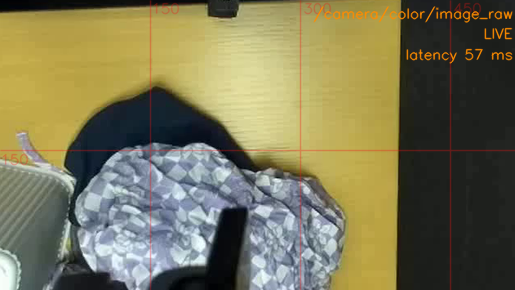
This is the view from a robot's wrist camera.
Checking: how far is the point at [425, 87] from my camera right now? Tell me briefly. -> 1321 millimeters.
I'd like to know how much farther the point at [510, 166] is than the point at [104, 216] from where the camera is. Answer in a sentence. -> The gap is 849 millimeters.
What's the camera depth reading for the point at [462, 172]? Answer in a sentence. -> Its depth is about 1374 millimeters.
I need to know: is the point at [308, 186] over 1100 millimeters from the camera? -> no
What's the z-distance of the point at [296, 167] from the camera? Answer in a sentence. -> I'd say 593 millimeters.
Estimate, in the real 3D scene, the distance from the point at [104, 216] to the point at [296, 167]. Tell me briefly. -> Around 187 millimeters.
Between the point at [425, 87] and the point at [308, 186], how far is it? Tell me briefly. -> About 839 millimeters apart.
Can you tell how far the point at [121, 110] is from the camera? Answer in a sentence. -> That's 558 millimeters.
